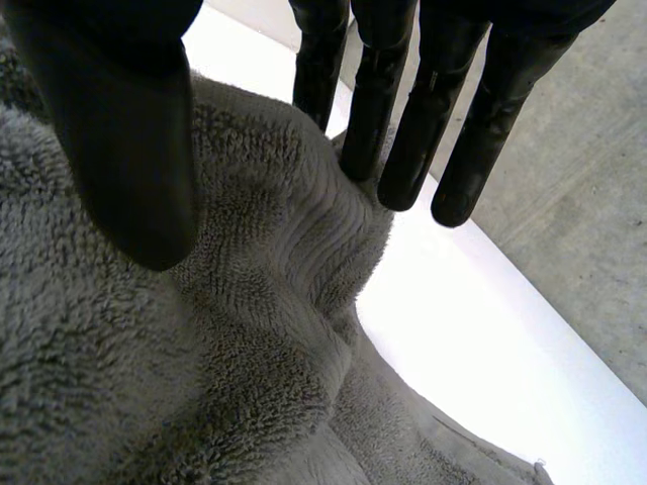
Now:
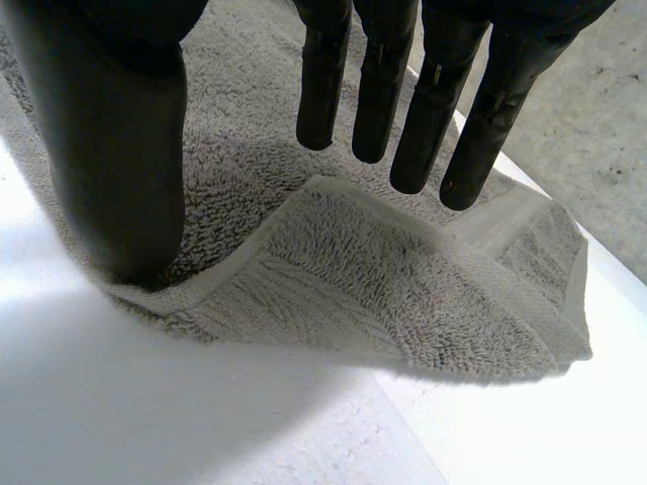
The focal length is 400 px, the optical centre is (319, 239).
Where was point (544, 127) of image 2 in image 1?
[580, 270]
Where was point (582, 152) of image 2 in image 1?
[621, 302]
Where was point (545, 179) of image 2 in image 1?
[580, 323]
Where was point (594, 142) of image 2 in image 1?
[634, 295]
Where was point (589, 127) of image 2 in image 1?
[629, 278]
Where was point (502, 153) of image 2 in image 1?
[533, 288]
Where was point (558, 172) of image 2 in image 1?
[594, 318]
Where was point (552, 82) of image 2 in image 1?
[588, 226]
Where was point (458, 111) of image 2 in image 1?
[490, 239]
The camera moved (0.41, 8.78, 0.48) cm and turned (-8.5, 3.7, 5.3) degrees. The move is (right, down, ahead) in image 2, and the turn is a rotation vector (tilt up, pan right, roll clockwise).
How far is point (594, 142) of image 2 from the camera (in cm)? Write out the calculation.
In image 1: (634, 295)
Lens distortion: small
Corrected for the turn = (634, 295) rotated by (8.5, -3.7, -5.3) degrees = (594, 208)
Parallax in y = 208 - 142 = 66 px
Pixels from centre = 208 - 239 = -31 px
Depth = (focal length * move down - pixels from centre * move ahead) / parallax = (400 * 8.78 - (-31) * 0.48) / 66 = (3512 - (-14.88)) / 66 = 3526.88 / 66 = 53.4 cm
